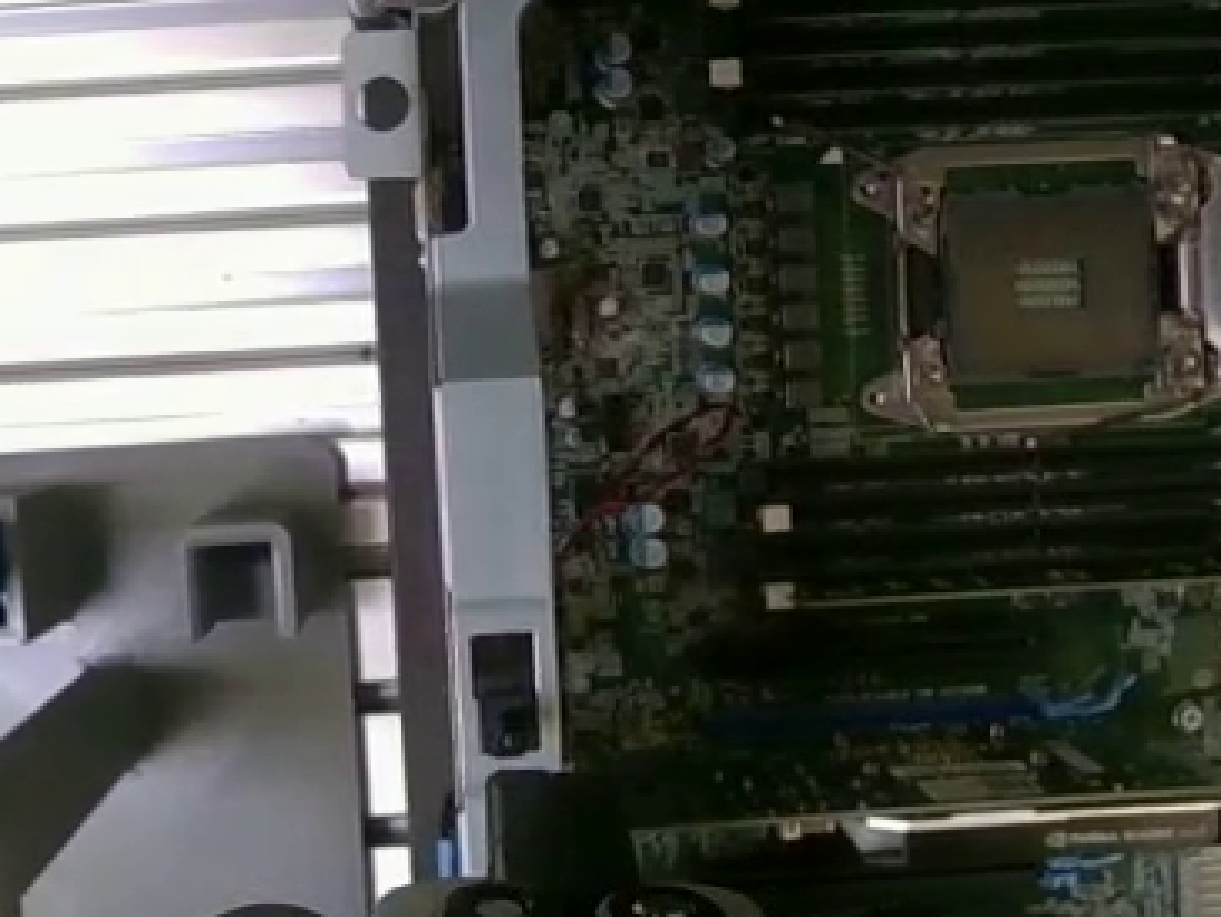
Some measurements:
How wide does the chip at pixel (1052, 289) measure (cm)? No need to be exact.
6

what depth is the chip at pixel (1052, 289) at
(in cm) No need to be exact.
35

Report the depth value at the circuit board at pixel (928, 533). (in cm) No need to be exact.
35

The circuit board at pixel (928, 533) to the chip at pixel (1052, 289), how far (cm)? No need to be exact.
7

